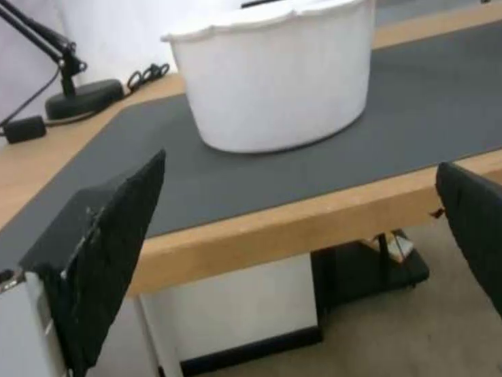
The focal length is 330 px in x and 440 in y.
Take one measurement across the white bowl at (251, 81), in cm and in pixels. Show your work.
Physical size ≈ 18.3 cm
Edges: (188, 97), (370, 53)
Apparent size = √((370 - 188)² + (97 - 53)²) = 187 px
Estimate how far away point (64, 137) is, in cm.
51.6
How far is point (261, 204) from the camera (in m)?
0.259
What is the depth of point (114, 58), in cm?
81.8
